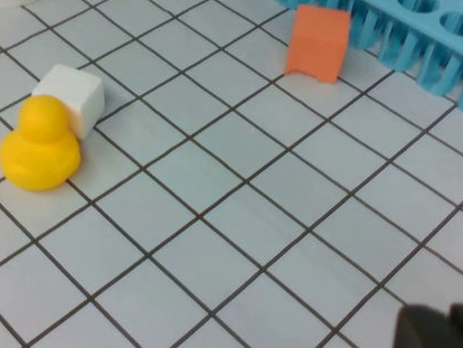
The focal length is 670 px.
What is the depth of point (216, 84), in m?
0.465
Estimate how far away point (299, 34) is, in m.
0.451
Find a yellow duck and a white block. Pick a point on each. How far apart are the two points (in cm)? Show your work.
Yellow duck: pixel (39, 154), depth ≈ 38.4 cm
White block: pixel (77, 87), depth ≈ 41.4 cm
Offset in the image plane ≈ 4.5 cm
Depth offset = 41.4 - 38.4 = 3.0 cm
Straight-line distance = sqrt(offset in the image plane^2 + depth offset^2) = sqrt(4.5^2 + 3.0^2) = 5.4 cm
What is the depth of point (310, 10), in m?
0.466
